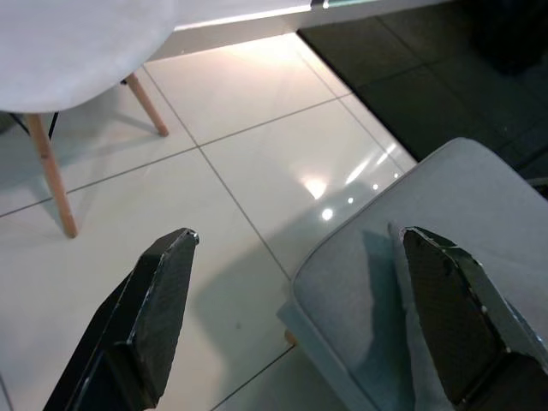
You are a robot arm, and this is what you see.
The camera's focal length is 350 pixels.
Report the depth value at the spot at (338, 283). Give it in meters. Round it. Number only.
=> 0.47
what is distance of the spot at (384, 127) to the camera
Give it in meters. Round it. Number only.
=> 1.22
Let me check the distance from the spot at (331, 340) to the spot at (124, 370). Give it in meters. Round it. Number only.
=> 0.41
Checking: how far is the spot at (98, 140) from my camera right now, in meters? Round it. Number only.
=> 0.89
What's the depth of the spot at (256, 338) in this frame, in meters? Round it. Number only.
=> 0.78
